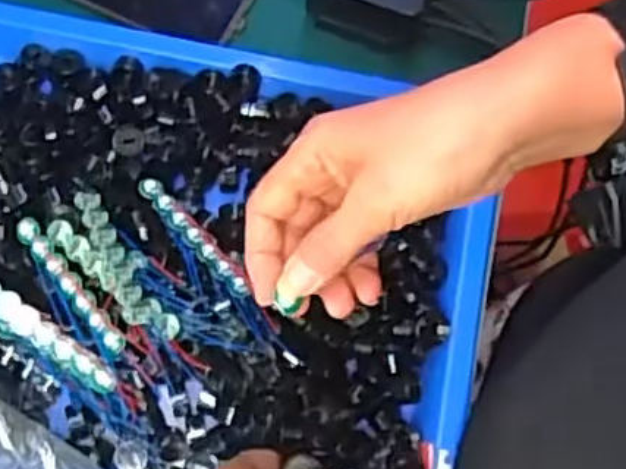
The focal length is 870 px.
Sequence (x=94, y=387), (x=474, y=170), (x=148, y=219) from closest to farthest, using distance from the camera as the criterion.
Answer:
(x=474, y=170) → (x=94, y=387) → (x=148, y=219)

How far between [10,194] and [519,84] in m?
0.30

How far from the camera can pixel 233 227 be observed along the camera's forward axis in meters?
0.55

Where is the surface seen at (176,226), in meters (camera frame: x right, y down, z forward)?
(-0.082, -0.005, 0.522)

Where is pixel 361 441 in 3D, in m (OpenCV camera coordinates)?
(0.028, 0.123, 0.518)

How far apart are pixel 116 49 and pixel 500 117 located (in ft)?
1.00

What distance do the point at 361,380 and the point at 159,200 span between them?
164mm

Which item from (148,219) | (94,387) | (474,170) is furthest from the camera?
(148,219)

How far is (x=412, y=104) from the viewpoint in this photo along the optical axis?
1.234 feet

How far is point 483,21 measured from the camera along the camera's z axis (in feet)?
2.06

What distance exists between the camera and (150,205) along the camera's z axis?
528 millimetres

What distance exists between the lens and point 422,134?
364 millimetres

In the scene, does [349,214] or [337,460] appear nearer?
[349,214]

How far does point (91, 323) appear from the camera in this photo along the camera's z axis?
480 millimetres

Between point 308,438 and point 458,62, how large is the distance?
29.1 cm

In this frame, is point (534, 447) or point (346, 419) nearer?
point (534, 447)

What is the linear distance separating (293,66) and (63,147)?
0.520 feet

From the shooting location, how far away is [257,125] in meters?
0.57

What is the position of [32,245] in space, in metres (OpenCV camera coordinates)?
(-0.161, 0.006, 0.489)

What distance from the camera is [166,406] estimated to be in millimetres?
517

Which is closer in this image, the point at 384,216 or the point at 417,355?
the point at 384,216

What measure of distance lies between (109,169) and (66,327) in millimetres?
106

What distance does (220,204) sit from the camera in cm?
56.4
